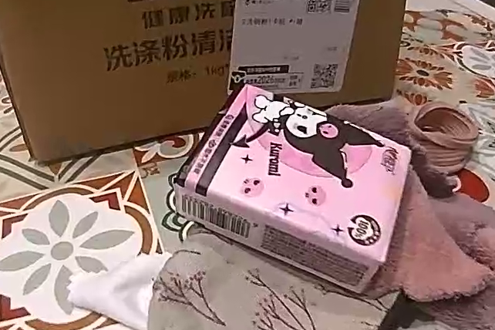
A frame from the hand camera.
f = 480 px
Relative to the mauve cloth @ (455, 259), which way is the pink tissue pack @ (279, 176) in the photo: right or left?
left

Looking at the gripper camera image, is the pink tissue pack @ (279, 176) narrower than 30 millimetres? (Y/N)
N.

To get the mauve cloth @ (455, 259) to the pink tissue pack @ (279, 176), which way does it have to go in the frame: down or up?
up

